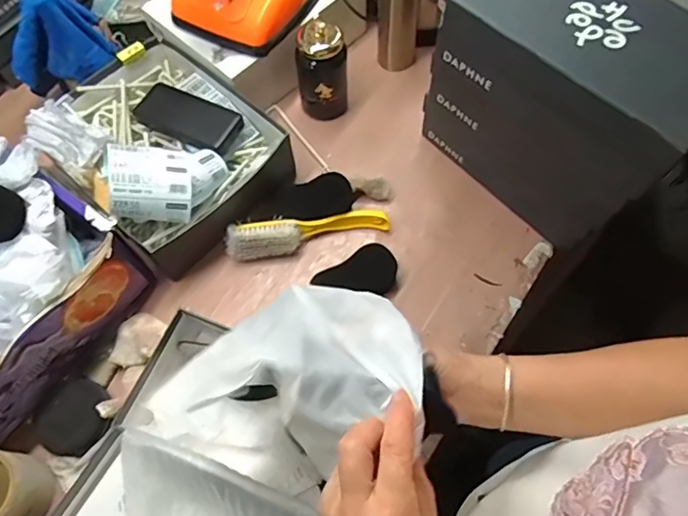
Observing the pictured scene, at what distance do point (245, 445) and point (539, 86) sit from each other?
1.747 ft

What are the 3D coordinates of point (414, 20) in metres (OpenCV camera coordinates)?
(0.112, -0.378, 0.834)

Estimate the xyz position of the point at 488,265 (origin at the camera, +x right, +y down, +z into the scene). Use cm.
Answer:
(20.5, 1.1, 73.6)

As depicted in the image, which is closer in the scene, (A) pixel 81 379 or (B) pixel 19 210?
(B) pixel 19 210

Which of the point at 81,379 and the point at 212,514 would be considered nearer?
the point at 212,514

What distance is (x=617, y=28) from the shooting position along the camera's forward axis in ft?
1.76

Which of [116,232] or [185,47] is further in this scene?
[185,47]

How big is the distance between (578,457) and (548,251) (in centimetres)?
43.1

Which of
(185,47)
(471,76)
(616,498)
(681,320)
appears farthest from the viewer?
(681,320)

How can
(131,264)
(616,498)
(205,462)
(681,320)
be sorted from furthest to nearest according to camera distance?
(681,320) > (131,264) > (205,462) > (616,498)

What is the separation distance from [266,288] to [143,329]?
17.6cm

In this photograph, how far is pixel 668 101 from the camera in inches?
18.94

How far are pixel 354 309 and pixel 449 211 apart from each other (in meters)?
0.39

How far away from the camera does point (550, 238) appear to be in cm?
73.4

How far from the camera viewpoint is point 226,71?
769mm

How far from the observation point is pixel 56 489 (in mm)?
626

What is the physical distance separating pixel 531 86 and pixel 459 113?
0.15 meters

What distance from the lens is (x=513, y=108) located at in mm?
607

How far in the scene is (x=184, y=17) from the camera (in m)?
0.78

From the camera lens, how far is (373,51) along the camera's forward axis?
36.51 inches

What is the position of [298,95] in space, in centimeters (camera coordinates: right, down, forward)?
(-7.6, -27.3, 87.5)

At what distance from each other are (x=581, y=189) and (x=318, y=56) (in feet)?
1.33

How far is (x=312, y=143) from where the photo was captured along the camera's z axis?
33.51 inches
